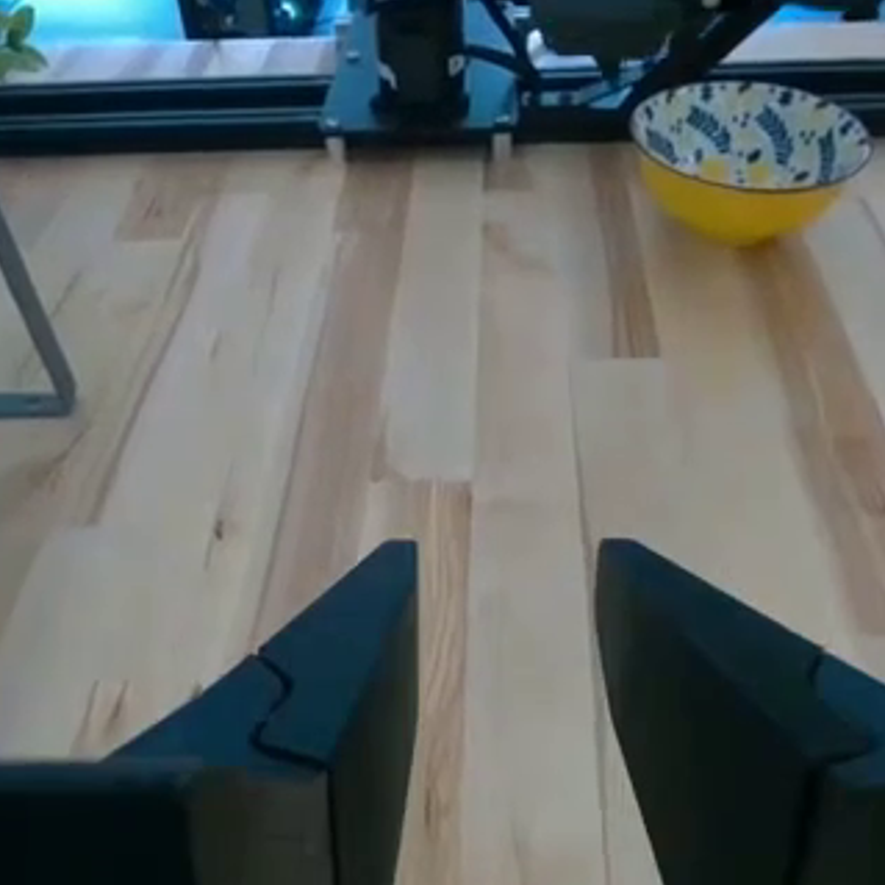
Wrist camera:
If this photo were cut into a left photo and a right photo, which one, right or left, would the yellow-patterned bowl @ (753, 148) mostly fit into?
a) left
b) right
b
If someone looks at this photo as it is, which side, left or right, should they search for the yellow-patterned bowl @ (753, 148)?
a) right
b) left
a
